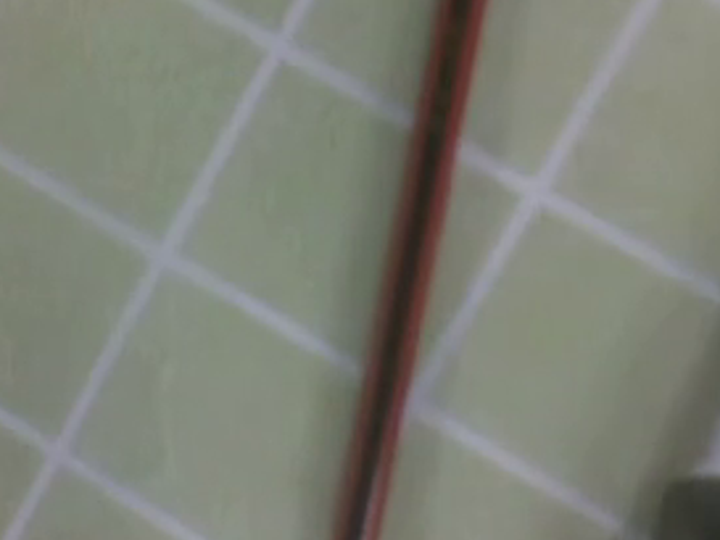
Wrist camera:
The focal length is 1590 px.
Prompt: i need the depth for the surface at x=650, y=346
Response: 26.2cm

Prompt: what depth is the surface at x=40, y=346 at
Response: 27.7cm

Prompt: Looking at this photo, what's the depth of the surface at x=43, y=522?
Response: 27.8cm

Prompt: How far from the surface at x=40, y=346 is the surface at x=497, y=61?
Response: 9.3cm

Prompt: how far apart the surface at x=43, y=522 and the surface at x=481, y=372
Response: 8.2cm

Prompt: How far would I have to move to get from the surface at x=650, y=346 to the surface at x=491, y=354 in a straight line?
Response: 2.5cm

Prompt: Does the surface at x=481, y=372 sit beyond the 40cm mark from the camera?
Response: No

